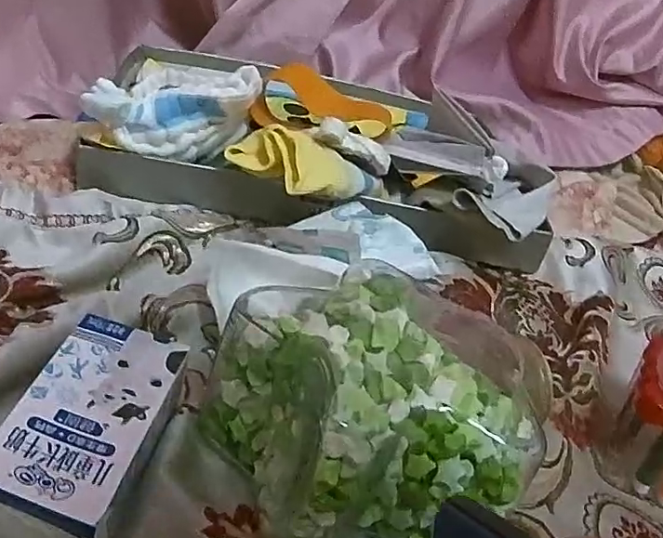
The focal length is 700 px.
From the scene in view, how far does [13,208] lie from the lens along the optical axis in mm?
418

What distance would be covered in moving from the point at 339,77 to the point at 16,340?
53.7 centimetres

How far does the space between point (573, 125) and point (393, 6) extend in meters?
0.258

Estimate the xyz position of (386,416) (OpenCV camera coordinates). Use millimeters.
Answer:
(22, 57, 266)

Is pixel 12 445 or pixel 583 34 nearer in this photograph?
pixel 12 445

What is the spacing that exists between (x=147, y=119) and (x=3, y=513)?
29.5cm

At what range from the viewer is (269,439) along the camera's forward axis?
281 millimetres

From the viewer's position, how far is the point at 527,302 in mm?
482

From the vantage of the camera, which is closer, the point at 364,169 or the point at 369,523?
the point at 369,523

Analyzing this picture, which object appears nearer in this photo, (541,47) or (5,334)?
(5,334)

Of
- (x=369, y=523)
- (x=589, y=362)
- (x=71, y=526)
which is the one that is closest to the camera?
(x=71, y=526)

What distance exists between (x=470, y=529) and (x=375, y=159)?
366mm

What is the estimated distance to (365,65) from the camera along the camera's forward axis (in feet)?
2.535

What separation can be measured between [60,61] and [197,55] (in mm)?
140

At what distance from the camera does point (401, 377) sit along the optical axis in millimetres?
288

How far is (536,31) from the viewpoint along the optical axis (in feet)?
2.725

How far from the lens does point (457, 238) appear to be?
49.9 centimetres

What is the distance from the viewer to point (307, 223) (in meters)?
0.425

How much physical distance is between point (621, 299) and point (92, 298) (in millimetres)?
412

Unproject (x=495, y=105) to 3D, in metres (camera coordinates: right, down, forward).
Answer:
(0.185, -0.182, 0.749)

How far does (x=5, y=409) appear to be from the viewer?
0.273 metres

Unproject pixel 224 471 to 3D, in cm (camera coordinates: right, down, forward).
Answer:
(-4.5, 8.7, 28.9)

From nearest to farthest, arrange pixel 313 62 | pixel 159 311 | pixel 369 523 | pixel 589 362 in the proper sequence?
1. pixel 369 523
2. pixel 159 311
3. pixel 589 362
4. pixel 313 62
